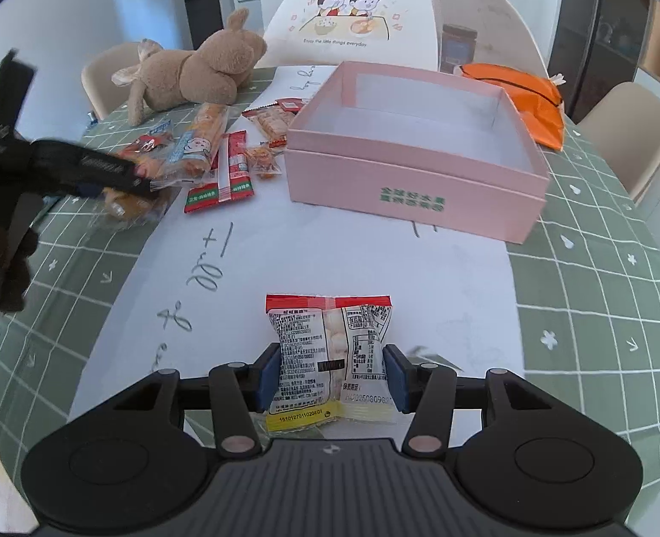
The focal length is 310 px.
Input: Find which of the surface at [524, 387] and the surface at [412, 180] lies farther from the camera.
Output: the surface at [412, 180]
Input: Please report the distance between the lens and the surface at [330, 526]. [centimetres]
Output: approx. 3.6 cm
Input: Which is farther out, the surface at [553, 189] or the surface at [425, 281]?
Output: the surface at [553, 189]
Input: Camera distance of the surface at [309, 129] in centimetres?
Output: approx. 26.2 cm
Input: How far does the camera sit from the surface at [93, 205] in centimetres?
Output: approx. 29.9 cm
